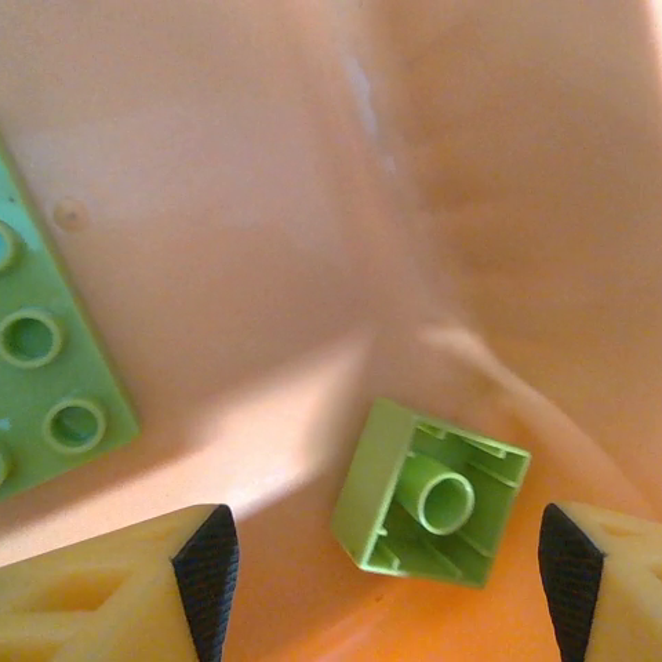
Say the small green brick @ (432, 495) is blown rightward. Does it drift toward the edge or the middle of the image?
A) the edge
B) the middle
A
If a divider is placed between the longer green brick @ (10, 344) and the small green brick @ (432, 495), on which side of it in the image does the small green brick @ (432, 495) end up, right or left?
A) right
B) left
A
